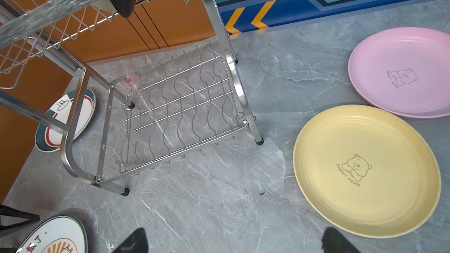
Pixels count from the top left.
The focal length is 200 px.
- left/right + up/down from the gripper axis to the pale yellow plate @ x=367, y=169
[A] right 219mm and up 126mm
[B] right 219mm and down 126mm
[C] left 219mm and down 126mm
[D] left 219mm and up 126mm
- B
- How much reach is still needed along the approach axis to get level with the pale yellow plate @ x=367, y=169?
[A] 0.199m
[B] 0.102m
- A
